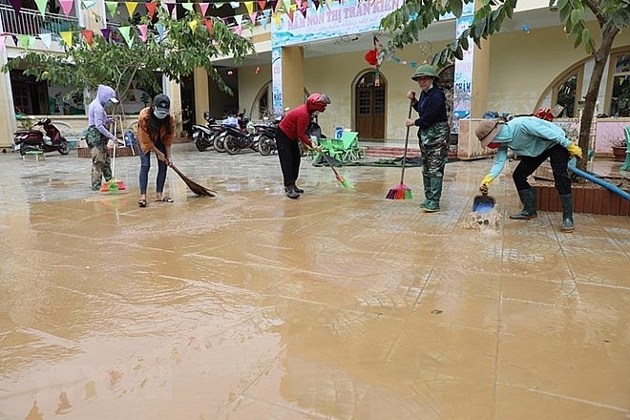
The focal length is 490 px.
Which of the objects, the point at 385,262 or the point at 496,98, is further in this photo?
the point at 496,98

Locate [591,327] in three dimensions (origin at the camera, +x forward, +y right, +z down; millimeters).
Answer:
(2258, 1279, 546)

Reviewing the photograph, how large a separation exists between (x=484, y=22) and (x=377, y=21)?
8.23 m

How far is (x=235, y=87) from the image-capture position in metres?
20.5

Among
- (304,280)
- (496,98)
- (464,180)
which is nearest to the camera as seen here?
(304,280)

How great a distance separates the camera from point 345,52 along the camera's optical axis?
15.5 metres

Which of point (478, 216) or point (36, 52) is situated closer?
point (478, 216)

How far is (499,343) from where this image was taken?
212 centimetres

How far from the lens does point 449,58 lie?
424 cm

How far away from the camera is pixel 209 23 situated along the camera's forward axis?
11016 mm

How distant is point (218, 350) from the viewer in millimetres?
2104

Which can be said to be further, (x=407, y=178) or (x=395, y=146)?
(x=395, y=146)

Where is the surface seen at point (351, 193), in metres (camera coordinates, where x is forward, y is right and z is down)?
(6.01, 0.45, -0.21)

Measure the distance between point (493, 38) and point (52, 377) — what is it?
1281 centimetres

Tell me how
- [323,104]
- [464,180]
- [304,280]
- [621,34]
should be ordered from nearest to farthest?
[304,280]
[323,104]
[464,180]
[621,34]

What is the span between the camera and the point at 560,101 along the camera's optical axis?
1180 centimetres

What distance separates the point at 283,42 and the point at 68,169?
7060 mm

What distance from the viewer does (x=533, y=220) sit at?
4.42 meters

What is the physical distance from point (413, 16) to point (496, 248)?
223 cm

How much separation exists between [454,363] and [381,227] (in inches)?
90.6

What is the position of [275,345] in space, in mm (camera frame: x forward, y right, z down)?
(2146, -174, 594)

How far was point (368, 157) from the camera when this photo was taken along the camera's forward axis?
1094 cm

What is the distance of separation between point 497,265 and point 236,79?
18495mm
